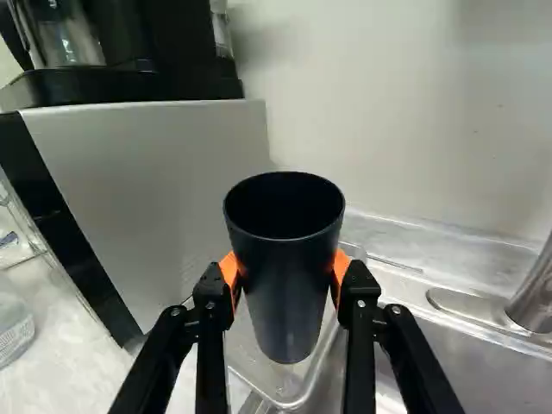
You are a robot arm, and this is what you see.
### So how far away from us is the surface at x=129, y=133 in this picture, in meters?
Looks like 0.228 m.

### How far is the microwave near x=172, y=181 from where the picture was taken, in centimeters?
It's 28.2 cm away.

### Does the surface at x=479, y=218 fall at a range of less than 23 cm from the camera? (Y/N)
N

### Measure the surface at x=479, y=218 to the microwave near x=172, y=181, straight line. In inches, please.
I get 20.4 in.

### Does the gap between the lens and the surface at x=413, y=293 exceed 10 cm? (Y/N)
Y

